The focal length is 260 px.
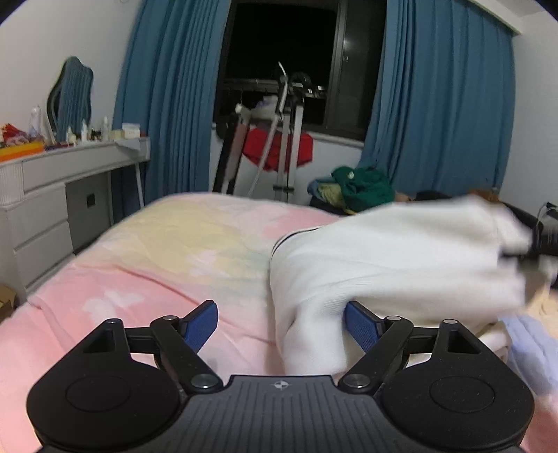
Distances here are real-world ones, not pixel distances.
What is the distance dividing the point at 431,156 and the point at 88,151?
2218 millimetres

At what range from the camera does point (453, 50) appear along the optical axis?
4.007 ft

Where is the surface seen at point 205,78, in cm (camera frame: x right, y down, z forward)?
(-55.3, -118.5, 156.0)

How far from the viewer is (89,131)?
1.278 metres

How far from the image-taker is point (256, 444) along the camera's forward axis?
0.140ft

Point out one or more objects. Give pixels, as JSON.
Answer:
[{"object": "white sweater", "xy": [384, 250]}]

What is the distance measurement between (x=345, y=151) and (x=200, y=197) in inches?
54.99

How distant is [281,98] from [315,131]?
0.641 meters

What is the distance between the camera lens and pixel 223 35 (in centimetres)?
144.6

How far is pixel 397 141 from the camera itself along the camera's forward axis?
1586 mm

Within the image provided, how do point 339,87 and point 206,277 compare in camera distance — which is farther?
point 339,87

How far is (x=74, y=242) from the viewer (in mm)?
1503

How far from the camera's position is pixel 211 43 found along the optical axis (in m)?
1.442

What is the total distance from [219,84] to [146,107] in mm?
603

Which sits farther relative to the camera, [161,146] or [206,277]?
[161,146]

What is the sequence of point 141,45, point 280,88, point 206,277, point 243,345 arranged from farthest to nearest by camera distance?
1. point 141,45
2. point 280,88
3. point 206,277
4. point 243,345

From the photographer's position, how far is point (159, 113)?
1.664 metres

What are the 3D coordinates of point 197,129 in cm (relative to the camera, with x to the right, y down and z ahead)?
(-62.0, -82.4, 171.4)
